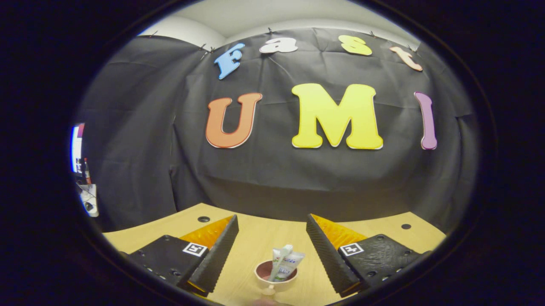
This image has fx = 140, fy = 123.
Of the surface at (192, 73) and the surface at (294, 238), the more remote from the camera is the surface at (192, 73).
In this image, the depth of the surface at (256, 237) is roughly 407 millimetres.
The picture puts the surface at (302, 217) at a depth of 522 millimetres.
In camera coordinates, the surface at (190, 246) has a depth of 62 millimetres.
The surface at (363, 170) lies at roughly 426 millimetres from the camera.
The camera is separated from the surface at (350, 72) by 440 millimetres.
